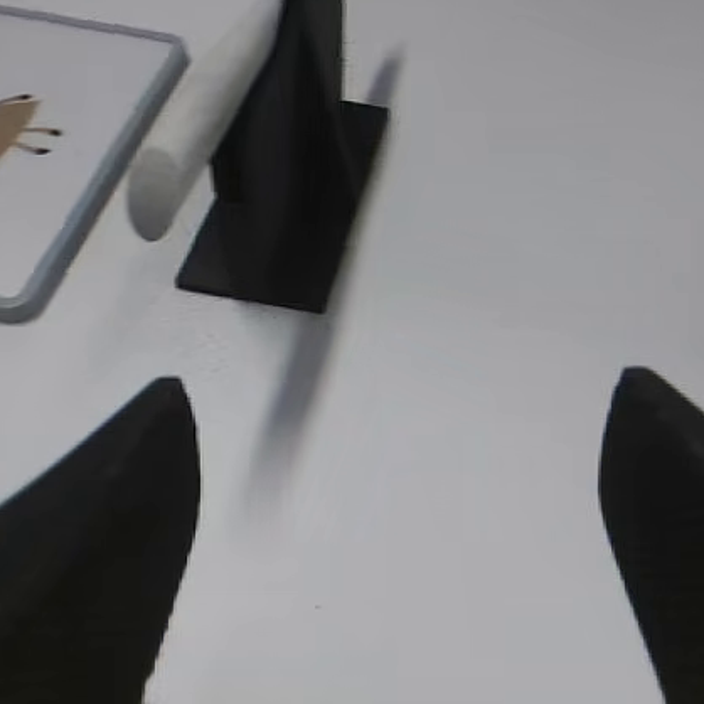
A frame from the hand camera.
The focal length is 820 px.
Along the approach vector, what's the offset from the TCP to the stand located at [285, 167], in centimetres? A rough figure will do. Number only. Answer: 29
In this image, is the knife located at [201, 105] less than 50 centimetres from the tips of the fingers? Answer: yes
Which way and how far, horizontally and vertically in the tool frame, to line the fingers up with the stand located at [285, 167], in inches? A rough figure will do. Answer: left by 2, down by 2
